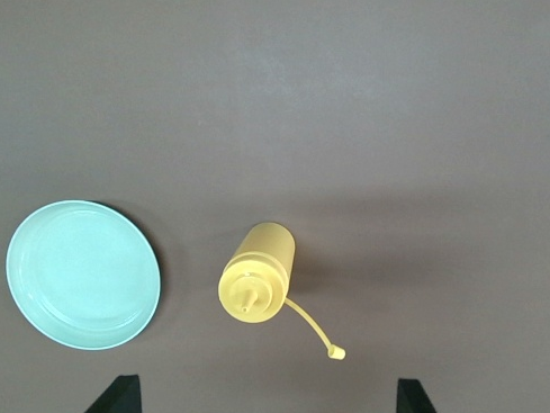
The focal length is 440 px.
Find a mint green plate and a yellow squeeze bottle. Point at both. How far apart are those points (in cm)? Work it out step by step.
Mint green plate: at (82, 269), depth ≈ 56.5 cm
Yellow squeeze bottle: at (258, 272), depth ≈ 39.1 cm
Gap in the image plane ≈ 24.7 cm
Depth gap = 56.5 − 39.1 = 17.4 cm
Straight-line distance = √(gap in the image plane² + depth gap²) = √(24.7² + 17.4²) = 30.2 cm
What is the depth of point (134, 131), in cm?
53.1
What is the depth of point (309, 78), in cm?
51.0
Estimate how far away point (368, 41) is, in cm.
49.9
